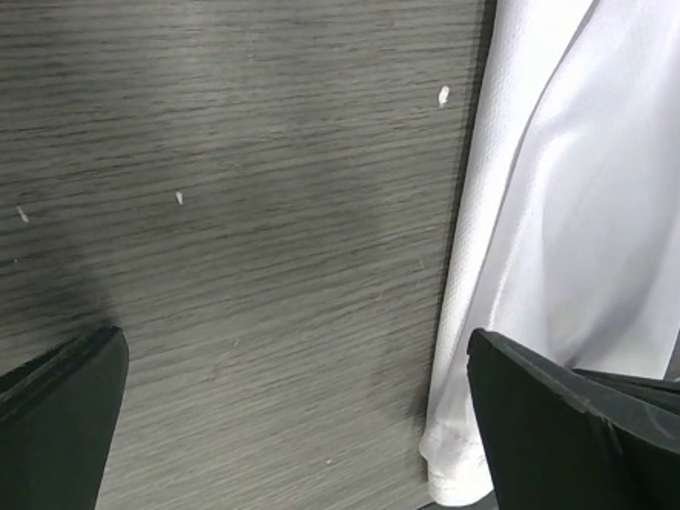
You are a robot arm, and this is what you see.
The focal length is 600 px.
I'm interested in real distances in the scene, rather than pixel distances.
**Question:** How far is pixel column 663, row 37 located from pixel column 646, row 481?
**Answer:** 7.2 inches

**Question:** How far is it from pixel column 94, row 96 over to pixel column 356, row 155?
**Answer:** 2.8 inches

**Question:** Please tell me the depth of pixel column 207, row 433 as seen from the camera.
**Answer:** 7.2 inches

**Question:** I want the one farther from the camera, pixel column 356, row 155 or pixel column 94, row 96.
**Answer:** pixel column 356, row 155

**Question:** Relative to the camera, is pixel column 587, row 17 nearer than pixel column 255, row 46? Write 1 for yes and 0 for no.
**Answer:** 0

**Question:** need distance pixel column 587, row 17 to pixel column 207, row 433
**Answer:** 6.7 inches

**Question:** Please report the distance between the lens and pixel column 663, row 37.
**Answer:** 8.2 inches

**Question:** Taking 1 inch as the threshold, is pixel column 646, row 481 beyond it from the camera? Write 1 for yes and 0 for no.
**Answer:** 1

